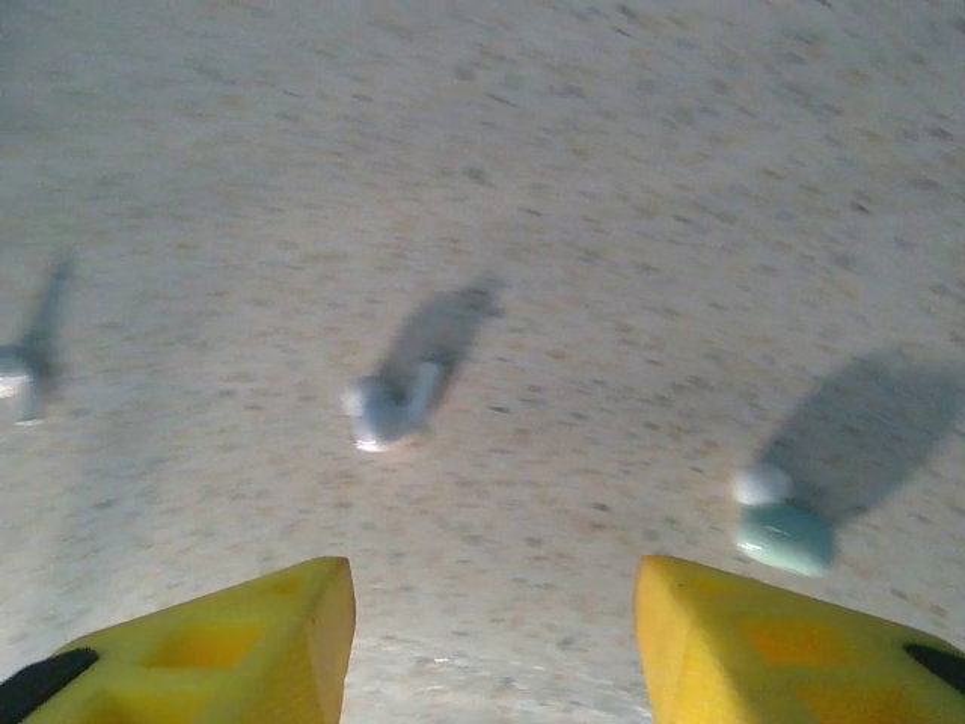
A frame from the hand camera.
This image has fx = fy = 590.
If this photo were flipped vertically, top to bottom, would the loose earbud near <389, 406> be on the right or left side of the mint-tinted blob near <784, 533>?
left

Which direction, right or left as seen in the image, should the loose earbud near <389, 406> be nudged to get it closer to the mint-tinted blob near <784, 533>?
right

